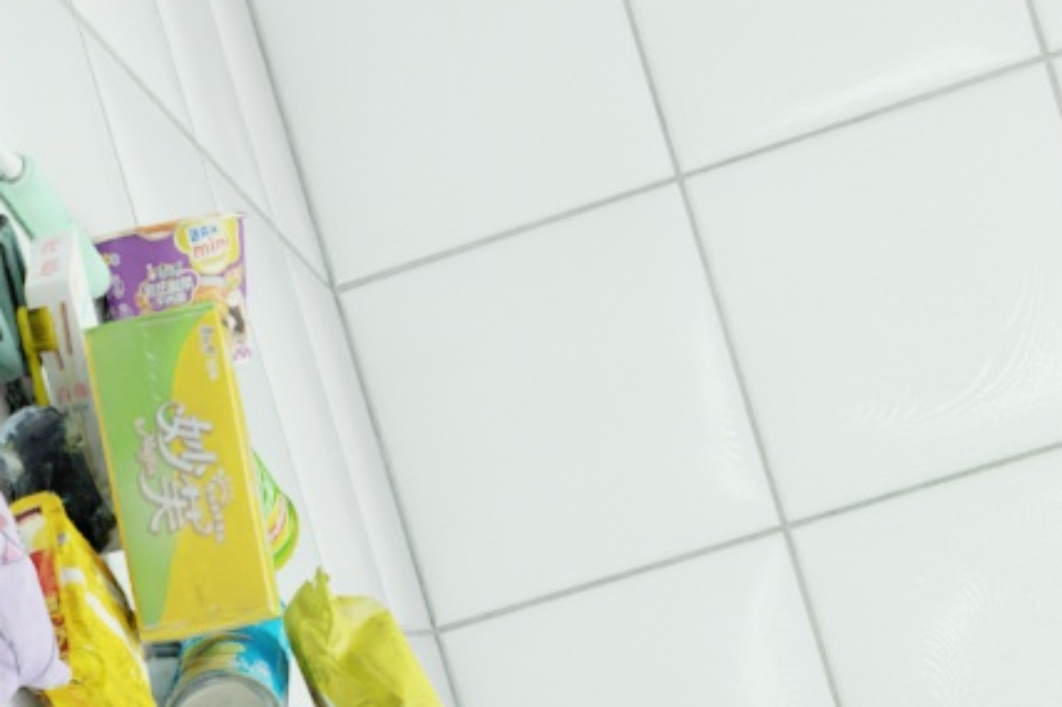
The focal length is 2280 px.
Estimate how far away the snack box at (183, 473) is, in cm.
119.0
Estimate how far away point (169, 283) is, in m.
1.448
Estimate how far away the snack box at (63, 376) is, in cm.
122.8
